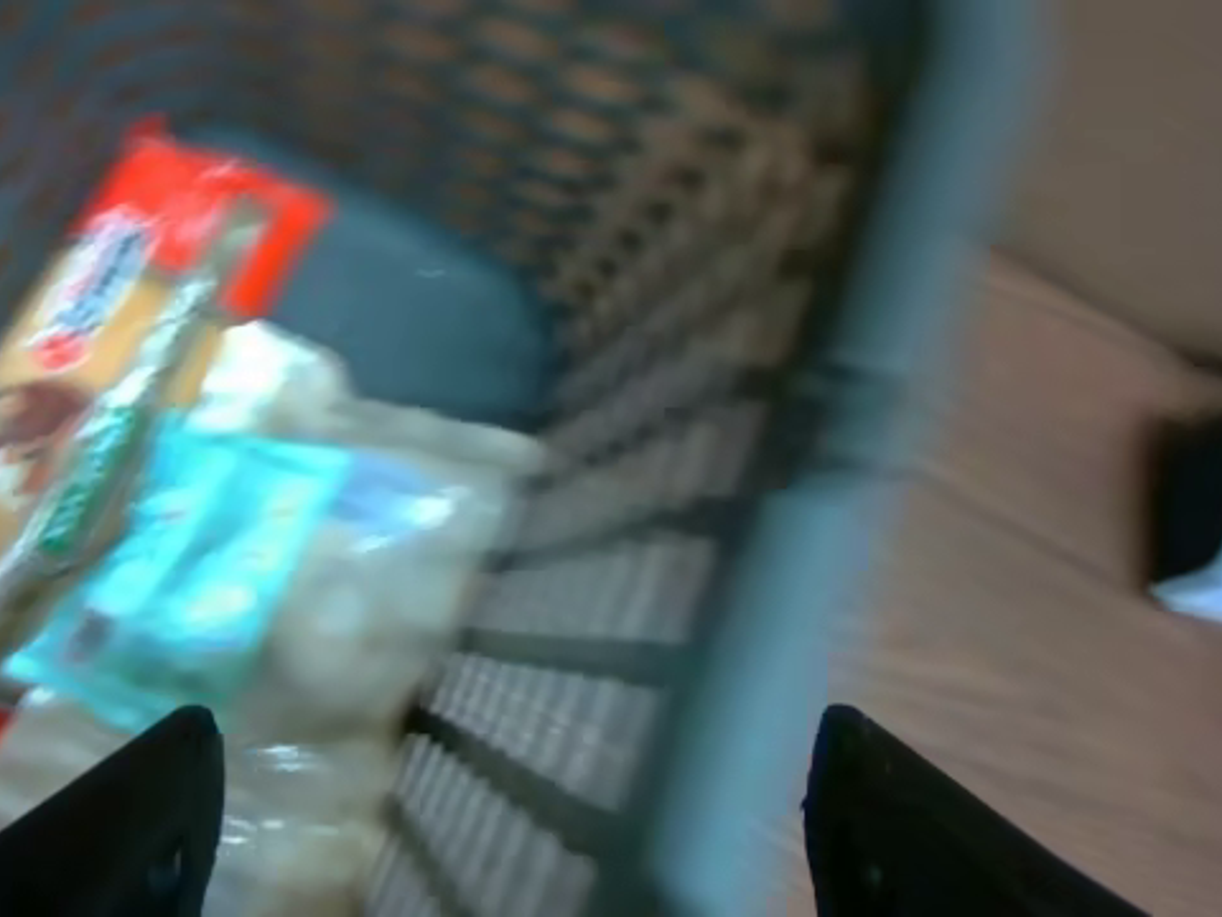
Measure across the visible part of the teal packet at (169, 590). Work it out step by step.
Actual size ≈ 12.5 cm
Edge pixels: (101, 716), (252, 439)
Apparent size = √((252 − 101)² + (716 − 439)²) = 315 px
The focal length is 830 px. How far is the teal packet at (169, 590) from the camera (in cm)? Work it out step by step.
Distance = focal length × actual size ÷ apparent size = 830 × 12.5 ÷ 315 = 32.9 cm
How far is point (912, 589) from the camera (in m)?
0.464
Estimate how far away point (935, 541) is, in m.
0.473
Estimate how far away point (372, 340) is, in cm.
40.0
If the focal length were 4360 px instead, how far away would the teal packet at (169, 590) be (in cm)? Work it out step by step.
Distance = focal length × actual size ÷ apparent size = 4360 × 12.5 ÷ 315 = 173.0 cm
